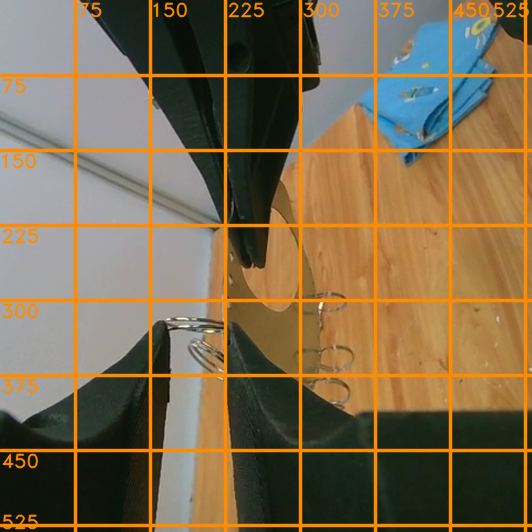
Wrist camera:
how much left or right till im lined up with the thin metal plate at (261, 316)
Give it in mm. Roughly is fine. Right: 26 millimetres.
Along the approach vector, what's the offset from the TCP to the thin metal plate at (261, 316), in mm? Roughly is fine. 27 millimetres.
